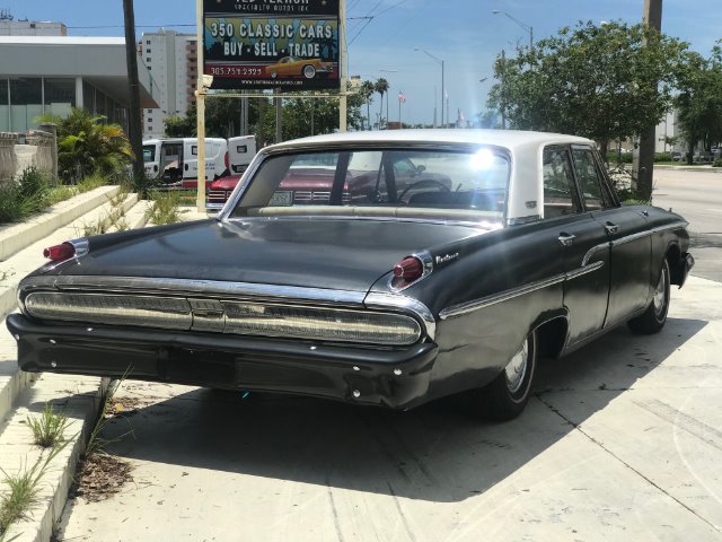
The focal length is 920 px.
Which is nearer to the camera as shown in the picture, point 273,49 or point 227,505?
point 227,505

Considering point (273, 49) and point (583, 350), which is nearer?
point (583, 350)

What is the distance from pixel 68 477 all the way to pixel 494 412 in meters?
2.21

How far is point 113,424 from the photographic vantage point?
504 cm

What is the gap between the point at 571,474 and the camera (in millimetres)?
4352

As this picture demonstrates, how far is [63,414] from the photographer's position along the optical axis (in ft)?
14.5

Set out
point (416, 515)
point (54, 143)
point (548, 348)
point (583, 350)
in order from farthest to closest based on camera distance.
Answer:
point (54, 143)
point (583, 350)
point (548, 348)
point (416, 515)

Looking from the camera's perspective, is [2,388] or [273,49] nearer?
[2,388]

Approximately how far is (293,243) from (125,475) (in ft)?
4.49

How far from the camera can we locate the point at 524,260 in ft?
15.4

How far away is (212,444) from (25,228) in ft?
17.3

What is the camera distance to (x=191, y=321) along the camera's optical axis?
165 inches

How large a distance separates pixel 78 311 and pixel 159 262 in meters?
0.45

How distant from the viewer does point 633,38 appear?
15117 mm

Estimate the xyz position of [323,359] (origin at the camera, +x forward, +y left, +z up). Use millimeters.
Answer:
(3875, 159, -372)

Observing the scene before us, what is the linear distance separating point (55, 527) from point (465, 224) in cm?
255

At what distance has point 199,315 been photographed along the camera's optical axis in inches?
164

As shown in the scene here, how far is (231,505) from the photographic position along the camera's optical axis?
13.0ft

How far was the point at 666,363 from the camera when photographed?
6590 millimetres

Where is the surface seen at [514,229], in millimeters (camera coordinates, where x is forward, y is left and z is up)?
(4898, -817, 218)

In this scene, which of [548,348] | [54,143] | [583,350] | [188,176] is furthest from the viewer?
[188,176]

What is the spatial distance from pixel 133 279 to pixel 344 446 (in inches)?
54.1

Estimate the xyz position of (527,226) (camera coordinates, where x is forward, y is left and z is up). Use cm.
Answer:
(503, -91, 24)
